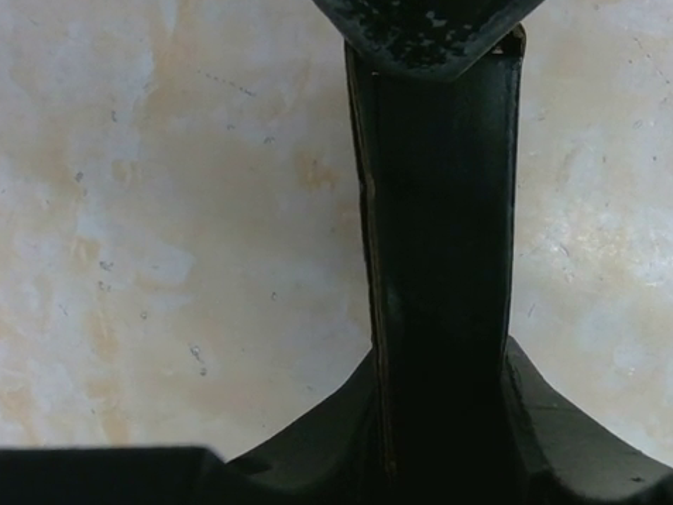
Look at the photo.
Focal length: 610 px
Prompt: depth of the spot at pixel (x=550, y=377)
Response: 185 millimeters.

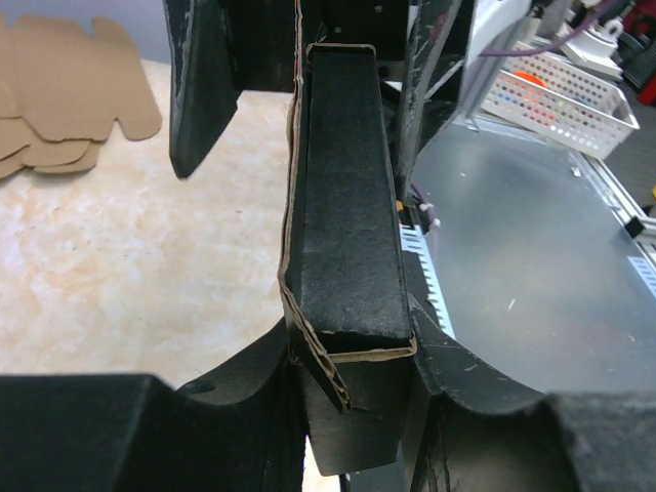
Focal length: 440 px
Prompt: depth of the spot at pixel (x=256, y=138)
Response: 584 millimeters.

